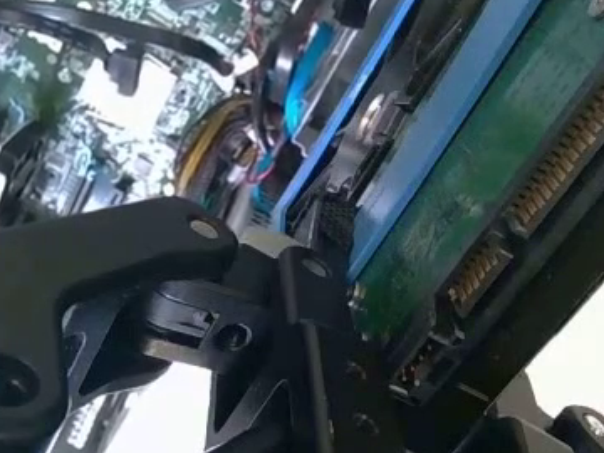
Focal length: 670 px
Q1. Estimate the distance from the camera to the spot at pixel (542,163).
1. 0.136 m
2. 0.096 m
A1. 2

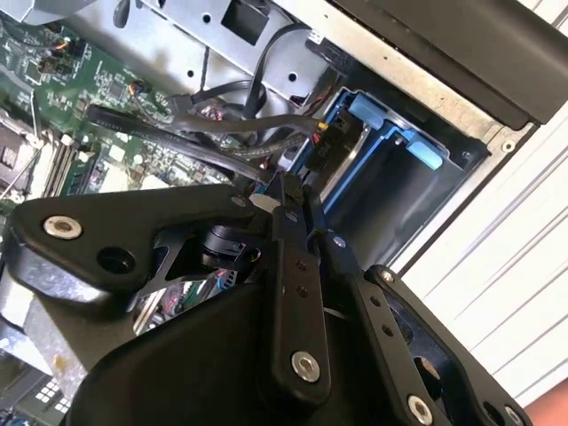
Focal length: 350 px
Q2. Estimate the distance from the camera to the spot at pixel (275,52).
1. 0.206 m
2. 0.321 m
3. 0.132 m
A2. 1

